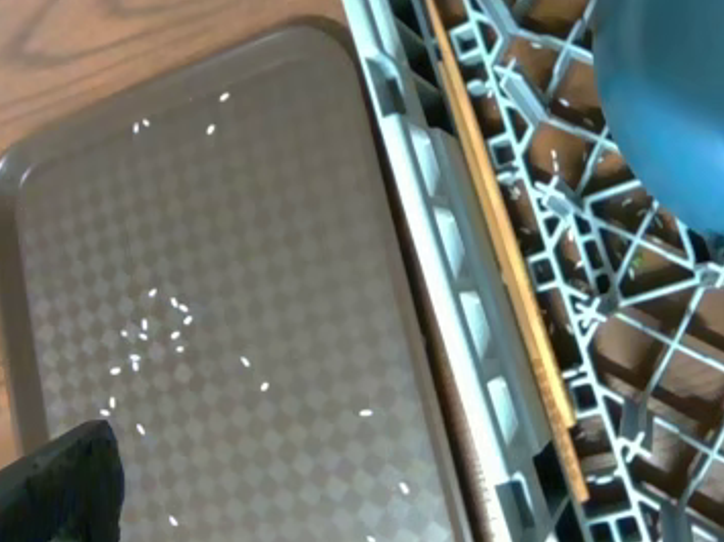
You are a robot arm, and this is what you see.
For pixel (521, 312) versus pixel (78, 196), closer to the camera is pixel (521, 312).
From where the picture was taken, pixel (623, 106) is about 25.2 cm away.
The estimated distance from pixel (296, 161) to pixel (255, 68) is 7.0 cm.
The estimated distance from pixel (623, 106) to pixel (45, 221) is 40.8 cm.
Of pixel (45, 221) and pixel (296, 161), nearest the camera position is pixel (296, 161).
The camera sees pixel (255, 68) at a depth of 42.7 cm.
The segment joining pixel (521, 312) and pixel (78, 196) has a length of 32.4 cm.
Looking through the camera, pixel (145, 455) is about 45.4 cm away.
